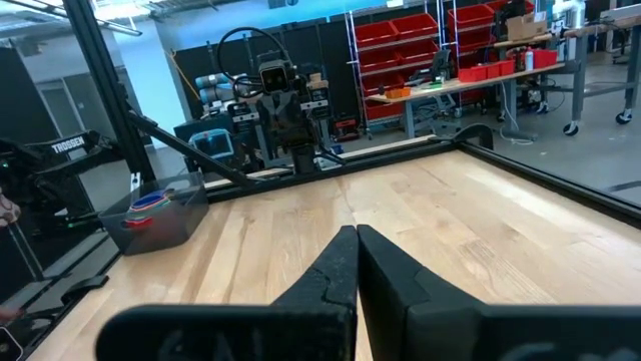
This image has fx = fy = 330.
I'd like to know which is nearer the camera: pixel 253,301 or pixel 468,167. Pixel 253,301.
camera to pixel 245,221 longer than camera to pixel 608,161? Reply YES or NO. NO.
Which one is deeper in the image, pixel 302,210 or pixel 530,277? Pixel 302,210.
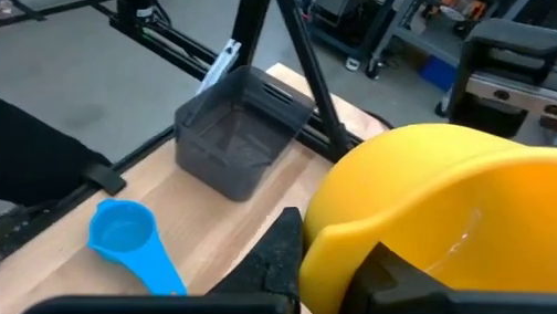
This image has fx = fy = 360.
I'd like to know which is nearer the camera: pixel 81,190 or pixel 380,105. Pixel 81,190.
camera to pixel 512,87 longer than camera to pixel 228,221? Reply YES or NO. NO.
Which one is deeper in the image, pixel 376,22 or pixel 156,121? Pixel 376,22.
